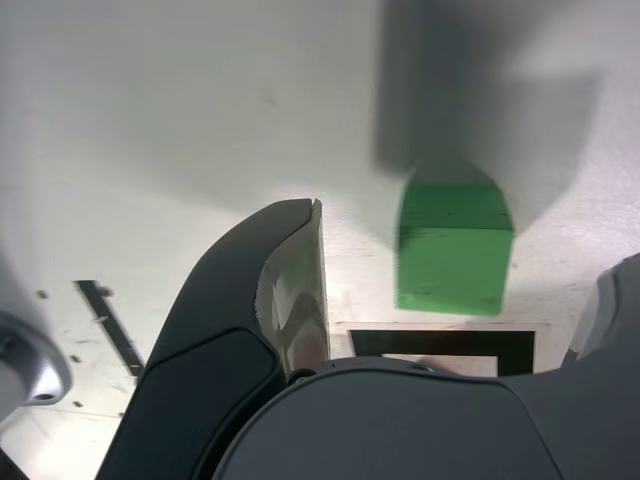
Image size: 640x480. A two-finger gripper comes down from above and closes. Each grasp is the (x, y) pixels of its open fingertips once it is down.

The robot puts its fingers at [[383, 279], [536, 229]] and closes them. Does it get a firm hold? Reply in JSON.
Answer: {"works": true}

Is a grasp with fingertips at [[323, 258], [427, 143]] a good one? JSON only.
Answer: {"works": false, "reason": "slips"}

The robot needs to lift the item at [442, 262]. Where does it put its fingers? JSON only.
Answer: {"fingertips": [[376, 230], [526, 239]]}

